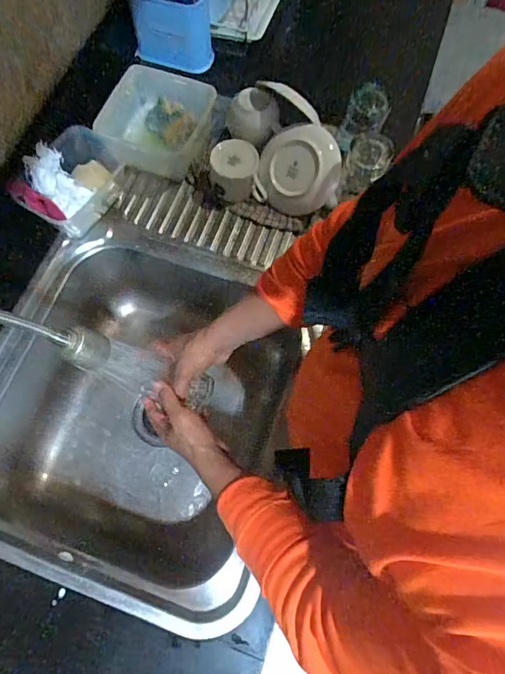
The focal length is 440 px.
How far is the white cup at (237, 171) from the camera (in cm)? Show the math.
Opposite edges: (233, 138), (233, 203)
Physical span ≈ 11.0 cm
Span in pixels = 203 - 138 = 65 px
Depth = focal length · physical span / span in pixels = 440 · 11.0 / 65 = 74.5 cm
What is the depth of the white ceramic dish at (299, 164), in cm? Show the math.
Opposite edges: (298, 124), (298, 216)
Physical span ≈ 15.2 cm
Span in pixels = 216 - 124 = 92 px
Depth = focal length · physical span / span in pixels = 440 · 15.2 / 92 = 72.7 cm
